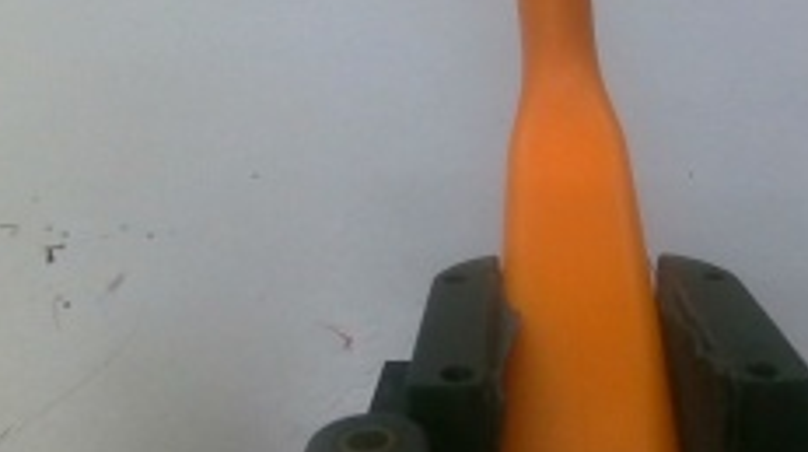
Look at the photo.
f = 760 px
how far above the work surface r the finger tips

0.066 meters.

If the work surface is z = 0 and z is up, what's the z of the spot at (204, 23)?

0.000 meters.

